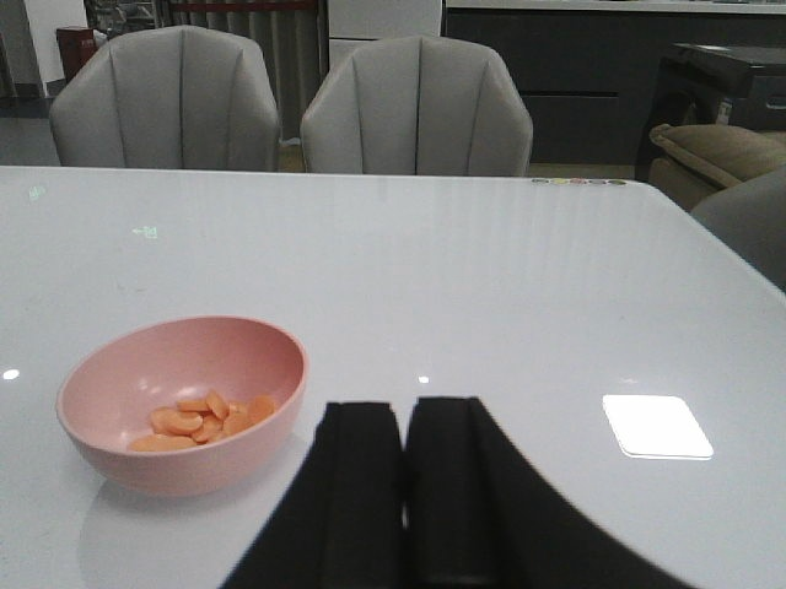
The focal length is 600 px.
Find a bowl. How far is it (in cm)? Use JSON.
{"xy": [167, 362], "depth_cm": 39.4}
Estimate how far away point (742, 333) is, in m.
0.51
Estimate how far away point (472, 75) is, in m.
1.26
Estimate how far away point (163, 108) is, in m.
1.35
